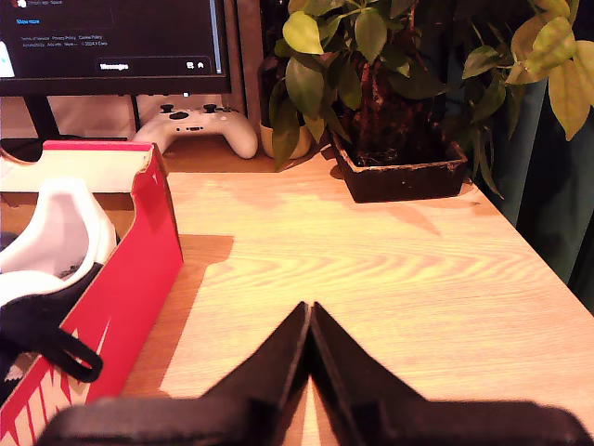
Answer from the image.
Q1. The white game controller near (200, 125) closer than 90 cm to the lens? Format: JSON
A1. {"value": true}

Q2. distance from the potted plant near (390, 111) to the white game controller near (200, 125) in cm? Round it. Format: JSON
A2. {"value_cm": 25}

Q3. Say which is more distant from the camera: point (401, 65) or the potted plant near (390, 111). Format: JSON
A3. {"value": "potted plant near (390, 111)"}

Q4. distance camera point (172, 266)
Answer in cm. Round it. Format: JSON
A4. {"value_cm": 34}

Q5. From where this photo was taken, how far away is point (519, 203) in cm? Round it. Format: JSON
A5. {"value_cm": 61}

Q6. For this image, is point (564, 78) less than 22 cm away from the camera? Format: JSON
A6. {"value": false}

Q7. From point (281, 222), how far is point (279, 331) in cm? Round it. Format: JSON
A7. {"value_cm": 32}

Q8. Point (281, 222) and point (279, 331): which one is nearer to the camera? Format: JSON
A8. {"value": "point (279, 331)"}

